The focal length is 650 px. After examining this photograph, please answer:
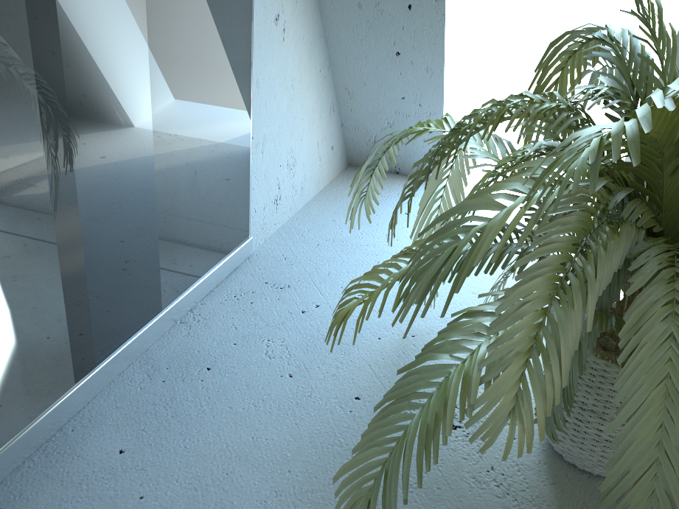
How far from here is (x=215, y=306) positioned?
1.73 metres

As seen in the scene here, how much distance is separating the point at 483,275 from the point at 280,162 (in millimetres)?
737

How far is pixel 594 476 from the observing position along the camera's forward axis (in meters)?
1.26

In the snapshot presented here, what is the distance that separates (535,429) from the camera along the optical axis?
54.1 inches

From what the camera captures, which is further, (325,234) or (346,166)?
(346,166)

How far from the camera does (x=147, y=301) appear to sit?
4.92 ft

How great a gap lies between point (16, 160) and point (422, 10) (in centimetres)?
141

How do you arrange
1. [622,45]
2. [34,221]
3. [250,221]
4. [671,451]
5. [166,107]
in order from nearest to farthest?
1. [671,451]
2. [34,221]
3. [622,45]
4. [166,107]
5. [250,221]

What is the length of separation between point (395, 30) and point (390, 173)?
31.1 inches

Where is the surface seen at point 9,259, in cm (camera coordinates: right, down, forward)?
(-53, 1, 106)

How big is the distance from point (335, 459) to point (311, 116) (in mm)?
1374

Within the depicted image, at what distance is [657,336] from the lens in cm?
83

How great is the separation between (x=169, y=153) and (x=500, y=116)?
77 centimetres

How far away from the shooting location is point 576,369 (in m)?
1.02

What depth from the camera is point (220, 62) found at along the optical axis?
5.26ft

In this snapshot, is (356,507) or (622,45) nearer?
(356,507)

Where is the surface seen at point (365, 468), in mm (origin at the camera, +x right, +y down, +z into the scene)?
(36, 295, 894)

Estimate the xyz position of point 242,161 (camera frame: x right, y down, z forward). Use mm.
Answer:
(-272, -259, 1834)

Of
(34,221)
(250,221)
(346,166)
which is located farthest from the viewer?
(346,166)

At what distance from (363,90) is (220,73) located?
937mm

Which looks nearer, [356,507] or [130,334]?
[356,507]

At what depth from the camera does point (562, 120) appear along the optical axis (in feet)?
3.42

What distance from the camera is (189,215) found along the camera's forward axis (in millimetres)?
1608
